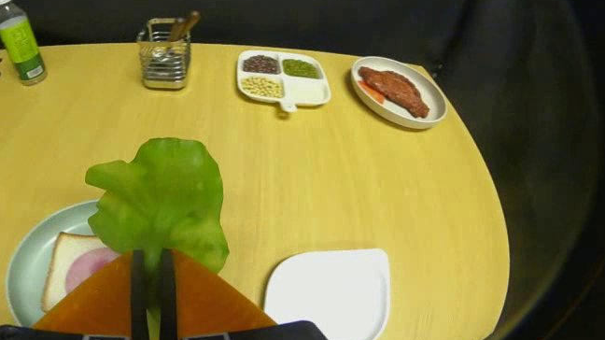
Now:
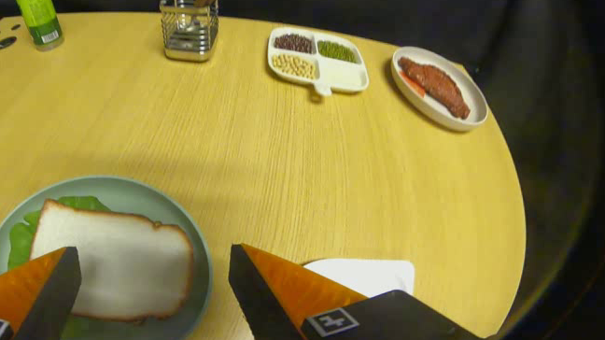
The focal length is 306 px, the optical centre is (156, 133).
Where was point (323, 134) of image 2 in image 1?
[291, 147]
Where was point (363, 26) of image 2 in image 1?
[325, 40]
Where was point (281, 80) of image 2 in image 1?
[251, 101]
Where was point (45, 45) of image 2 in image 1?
[30, 80]
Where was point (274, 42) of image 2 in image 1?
[242, 65]
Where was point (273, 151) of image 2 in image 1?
[248, 166]
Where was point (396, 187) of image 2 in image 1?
[362, 187]
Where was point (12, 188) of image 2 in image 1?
[19, 215]
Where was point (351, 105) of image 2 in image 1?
[315, 117]
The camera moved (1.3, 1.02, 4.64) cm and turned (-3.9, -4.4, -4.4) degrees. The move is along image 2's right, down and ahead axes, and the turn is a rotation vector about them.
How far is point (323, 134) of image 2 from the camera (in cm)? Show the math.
In image 1: (291, 147)
Lens distortion: too large to triangulate
Depth ≈ 34.2 cm
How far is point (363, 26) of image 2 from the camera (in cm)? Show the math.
In image 1: (325, 40)
Lens distortion: too large to triangulate
Depth ≈ 52.9 cm
